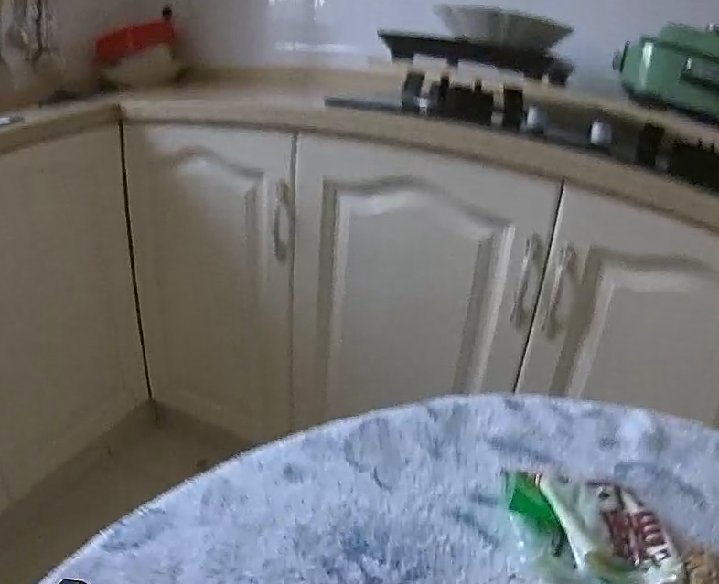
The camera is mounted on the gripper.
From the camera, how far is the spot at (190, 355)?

It's about 125.3 cm away.

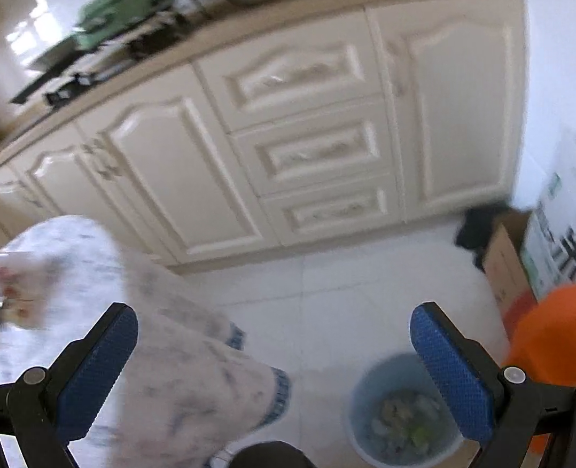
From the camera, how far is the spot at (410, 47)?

It's about 59.2 cm away.

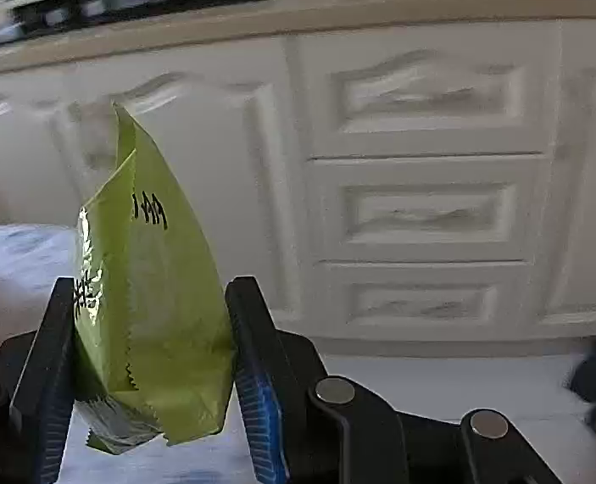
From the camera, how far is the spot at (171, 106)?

It's about 81.3 cm away.

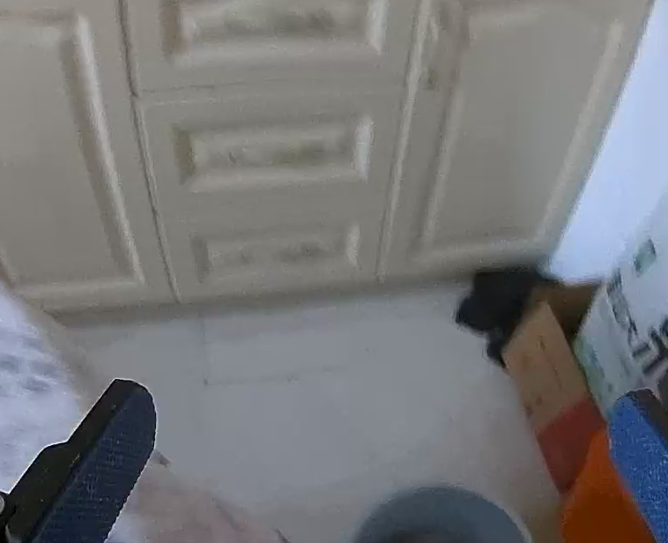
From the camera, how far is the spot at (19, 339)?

It's about 24.9 cm away.

